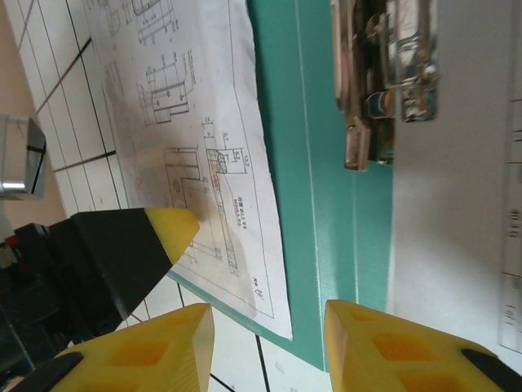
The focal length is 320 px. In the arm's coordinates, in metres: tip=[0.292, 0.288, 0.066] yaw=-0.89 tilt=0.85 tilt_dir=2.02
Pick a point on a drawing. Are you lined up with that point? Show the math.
Drawing: at (164, 100)
Spot straight below the gripper: (364, 260)
Gap right in the picture: about -0.147 m
Gap up in the picture: about 0.064 m
Picture right, in the arm's axes = (cos(yaw), sin(yaw)) = (cos(-0.89), sin(-0.89)) = (0.629, -0.777)
Picture up, in the arm's axes = (-sin(yaw), cos(yaw)) = (0.777, 0.629)
Move = gap right * picture right + gap up * picture up = -0.147 * (0.629, -0.777) + 0.064 * (0.777, 0.629) = (-0.043, 0.154) m
Target = tip + move = (0.292, 0.288) + (-0.043, 0.154) = (0.249, 0.442) m
Distance to move = sqrt((-0.043)^2 + 0.154^2) = 0.160 m
Lined up (within 0.02 m)? 0.160 >= 0.02, so no
